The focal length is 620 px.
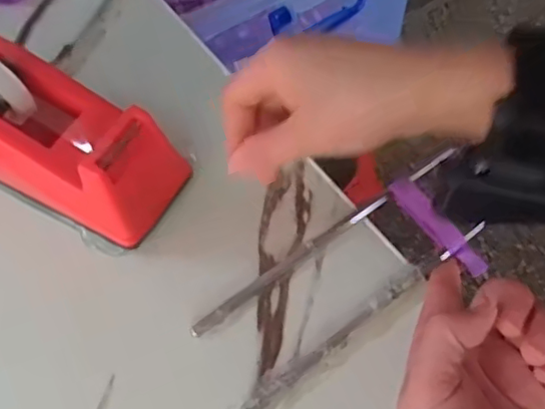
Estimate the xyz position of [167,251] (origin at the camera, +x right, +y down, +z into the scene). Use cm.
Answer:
(-5.9, 2.6, 35.8)

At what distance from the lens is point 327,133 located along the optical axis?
0.28 metres

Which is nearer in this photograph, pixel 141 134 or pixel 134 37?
pixel 141 134

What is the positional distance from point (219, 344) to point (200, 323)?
1.5cm

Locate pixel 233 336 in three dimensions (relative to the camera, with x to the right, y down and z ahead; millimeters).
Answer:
(-20, 69, 327)

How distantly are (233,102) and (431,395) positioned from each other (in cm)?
17.1

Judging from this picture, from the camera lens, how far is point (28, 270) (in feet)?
1.19

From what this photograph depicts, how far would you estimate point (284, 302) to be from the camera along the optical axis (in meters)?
0.33

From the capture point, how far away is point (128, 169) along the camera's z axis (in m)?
0.32

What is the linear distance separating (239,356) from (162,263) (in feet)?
0.24

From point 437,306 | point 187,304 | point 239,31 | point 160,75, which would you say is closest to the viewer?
point 437,306

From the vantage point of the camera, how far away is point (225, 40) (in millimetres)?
731

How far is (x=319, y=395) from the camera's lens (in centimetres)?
30.6

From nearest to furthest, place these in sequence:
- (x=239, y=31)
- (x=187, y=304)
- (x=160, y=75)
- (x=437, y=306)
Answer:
(x=437, y=306) → (x=187, y=304) → (x=160, y=75) → (x=239, y=31)

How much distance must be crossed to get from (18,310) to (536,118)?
28.7cm

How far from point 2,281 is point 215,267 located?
11.9cm

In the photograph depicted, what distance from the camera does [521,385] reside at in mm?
276

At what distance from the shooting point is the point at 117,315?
34.5 centimetres

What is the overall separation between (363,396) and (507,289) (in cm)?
9.0

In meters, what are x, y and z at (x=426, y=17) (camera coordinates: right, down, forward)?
(0.347, -0.421, 1.351)

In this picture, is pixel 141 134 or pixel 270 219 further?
pixel 270 219

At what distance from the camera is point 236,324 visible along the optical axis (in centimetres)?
33.0

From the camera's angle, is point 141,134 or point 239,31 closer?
point 141,134
